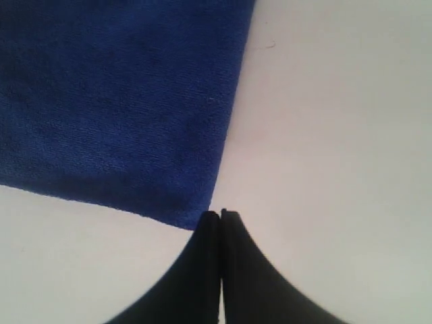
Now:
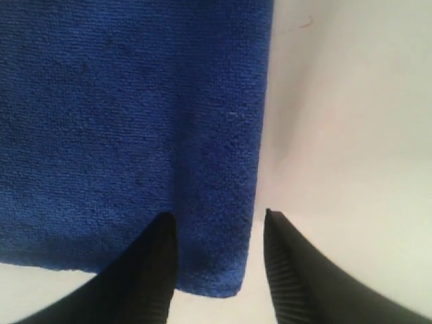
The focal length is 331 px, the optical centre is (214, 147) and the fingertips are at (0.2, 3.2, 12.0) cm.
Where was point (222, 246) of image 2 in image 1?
[192, 192]
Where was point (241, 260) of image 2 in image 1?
[205, 204]
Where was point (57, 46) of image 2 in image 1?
[95, 36]
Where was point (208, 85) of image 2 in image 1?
[197, 77]
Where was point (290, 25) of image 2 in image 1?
[259, 45]
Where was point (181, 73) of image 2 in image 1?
[179, 67]
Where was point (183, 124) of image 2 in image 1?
[176, 103]
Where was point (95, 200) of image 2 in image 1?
[104, 151]
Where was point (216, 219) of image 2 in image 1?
[190, 172]
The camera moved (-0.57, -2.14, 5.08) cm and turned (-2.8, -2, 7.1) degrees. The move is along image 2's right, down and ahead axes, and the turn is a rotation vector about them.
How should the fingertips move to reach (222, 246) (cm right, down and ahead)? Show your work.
Same point in image 1: (192, 192)
Lens distortion: small
Without the rotation = (192, 192) rotated by (2.8, 2, -7.1) degrees = (208, 177)
Parallax in y = 177 - 246 = -69 px
Pixels from centre = 177 - 147 = 30 px
Depth = (focal length × move down - pixels from centre × move ahead) / parallax = (331 × (-2.14) - 30 × 5.08) / (-69) = (-708.34 - 152.4) / (-69) = -860.74 / (-69) = 12.5 cm
Right of the camera = (x - centre x) × depth / focal length = (222 - 214) × 12.5 / 331 = 0.3 cm
Down from the camera = (y - centre y) × depth / focal length = (246 - 147) × 12.5 / 331 = 3.7 cm
From the fingertips = (right, down, depth) - fingertips = (0.3, 3.7, 12.5) - (0.2, 3.2, 12.0) = (0.1, 0.5, 0.5) cm
Would closing now pinch that exact spot? yes
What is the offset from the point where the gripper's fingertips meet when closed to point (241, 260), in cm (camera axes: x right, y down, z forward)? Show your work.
Same point in image 1: (205, 204)
Lens distortion: small
Without the rotation = (205, 204) rotated by (2.8, 2, -7.1) degrees = (223, 187)
Parallax in y = 187 - 260 = -73 px
Pixels from centre = 187 - 147 = 40 px
Depth = (focal length × move down - pixels from centre × move ahead) / parallax = (331 × (-2.14) - 40 × 5.08) / (-73) = (-708.34 - 203.2) / (-73) = -911.54 / (-73) = 12.5 cm
Right of the camera = (x - centre x) × depth / focal length = (241 - 214) × 12.5 / 331 = 1.0 cm
Down from the camera = (y - centre y) × depth / focal length = (260 - 147) × 12.5 / 331 = 4.3 cm
From the fingertips = (right, down, depth) - fingertips = (1.0, 4.3, 12.5) - (0.2, 3.2, 12.0) = (0.8, 1.1, 0.5) cm
Would closing now pinch that exact spot? maybe
